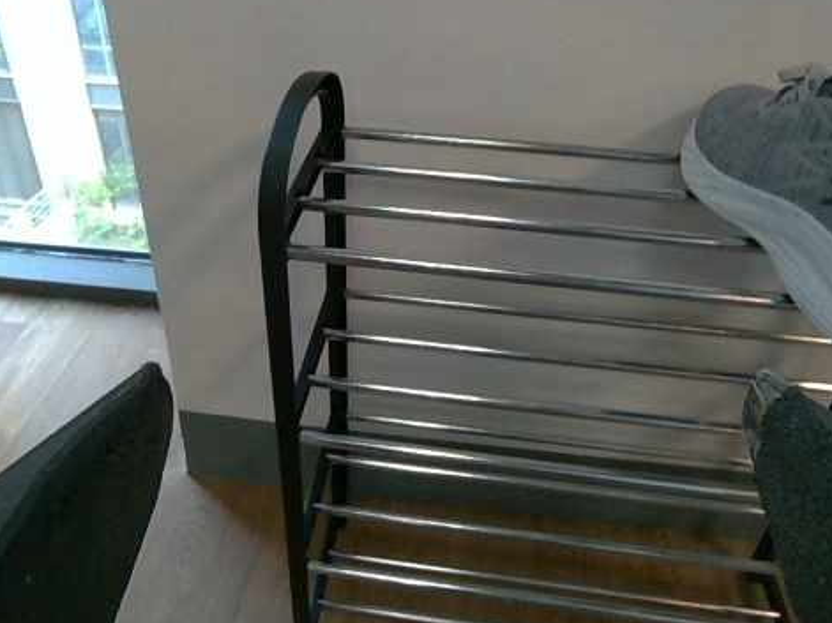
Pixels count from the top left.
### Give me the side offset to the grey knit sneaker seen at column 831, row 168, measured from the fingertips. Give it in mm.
216 mm right.

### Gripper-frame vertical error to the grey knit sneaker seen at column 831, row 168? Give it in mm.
The gripper's vertical error to the grey knit sneaker seen at column 831, row 168, expressed in its own frame, is 76 mm down.

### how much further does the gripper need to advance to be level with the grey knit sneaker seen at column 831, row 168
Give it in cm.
The grey knit sneaker seen at column 831, row 168 is 24.8 cm ahead.

